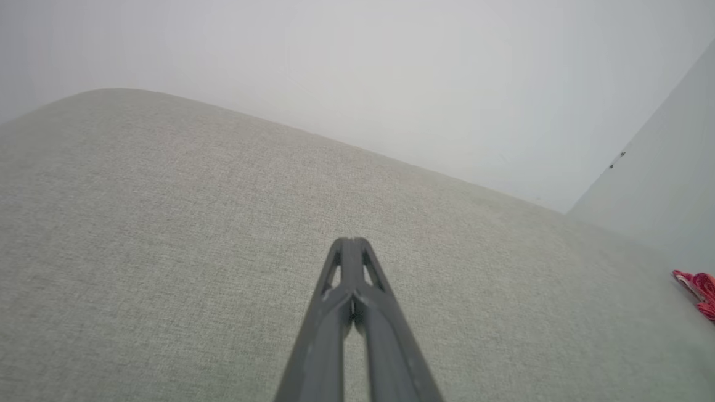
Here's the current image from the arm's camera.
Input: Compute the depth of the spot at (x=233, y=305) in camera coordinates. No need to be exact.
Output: 20 cm
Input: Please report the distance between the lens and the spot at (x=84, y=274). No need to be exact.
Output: 19 cm
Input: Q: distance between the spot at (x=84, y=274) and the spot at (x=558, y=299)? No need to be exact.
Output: 41 cm
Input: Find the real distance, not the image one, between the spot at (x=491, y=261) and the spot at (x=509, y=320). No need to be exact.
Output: 7 cm
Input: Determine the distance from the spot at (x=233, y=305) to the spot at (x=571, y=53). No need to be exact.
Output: 75 cm
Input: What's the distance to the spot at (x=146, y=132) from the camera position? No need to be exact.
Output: 34 cm
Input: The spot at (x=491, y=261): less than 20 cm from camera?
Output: No
